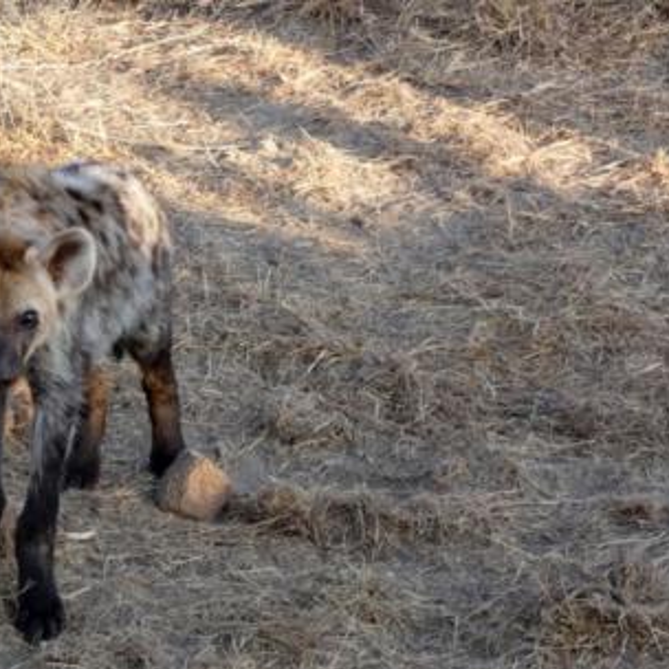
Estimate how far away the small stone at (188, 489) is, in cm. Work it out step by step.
Endpoints: (155, 488), (231, 488)
Real size ≈ 21.1 cm
Size in pixels = 231 - 155 = 76 px
Focal length ≈ 3560 px
Depth = focal length * real size / size in pixels = 3560 * 21.1 / 76 = 988.4 cm
